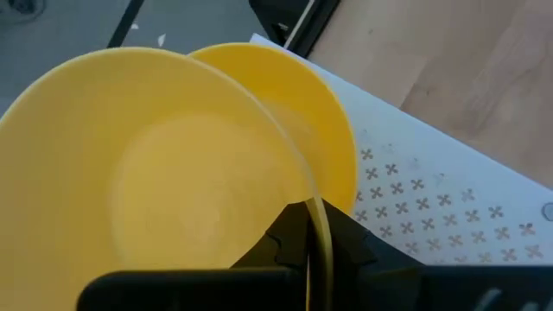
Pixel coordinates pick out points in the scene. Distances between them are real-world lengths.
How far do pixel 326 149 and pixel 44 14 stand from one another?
1.994 metres

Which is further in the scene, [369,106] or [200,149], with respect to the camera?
[369,106]

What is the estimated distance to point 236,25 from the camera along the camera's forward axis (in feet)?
4.040

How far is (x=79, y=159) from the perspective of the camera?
120 mm

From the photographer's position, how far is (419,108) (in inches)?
11.09

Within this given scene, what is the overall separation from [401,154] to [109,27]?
1.663 metres

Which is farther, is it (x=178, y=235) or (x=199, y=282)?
(x=178, y=235)

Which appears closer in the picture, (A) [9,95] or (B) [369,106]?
(B) [369,106]

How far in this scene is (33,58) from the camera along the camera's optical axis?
1.485 meters

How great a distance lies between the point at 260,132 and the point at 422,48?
0.252 meters

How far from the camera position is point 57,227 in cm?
12.0

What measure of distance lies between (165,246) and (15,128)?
0.242 ft

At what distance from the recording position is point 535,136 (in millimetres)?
259

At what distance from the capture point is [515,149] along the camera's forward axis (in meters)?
0.262

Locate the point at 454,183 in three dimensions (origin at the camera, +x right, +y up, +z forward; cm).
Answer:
(9.5, -1.4, 15.1)

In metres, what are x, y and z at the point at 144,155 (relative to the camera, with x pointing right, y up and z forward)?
(-0.061, 0.002, 0.127)

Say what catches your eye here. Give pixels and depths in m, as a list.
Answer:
- yellow mini bowl (155, 173): 0.128 m

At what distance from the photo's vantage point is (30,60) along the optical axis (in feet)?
4.881
